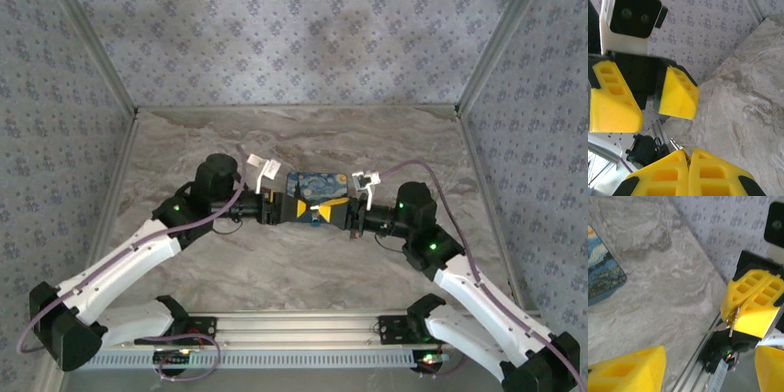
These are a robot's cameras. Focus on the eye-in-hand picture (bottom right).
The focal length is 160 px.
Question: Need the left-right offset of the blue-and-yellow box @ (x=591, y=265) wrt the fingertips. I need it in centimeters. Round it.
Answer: 19 cm left

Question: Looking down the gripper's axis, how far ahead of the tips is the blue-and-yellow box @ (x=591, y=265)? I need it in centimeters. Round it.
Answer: 18 cm

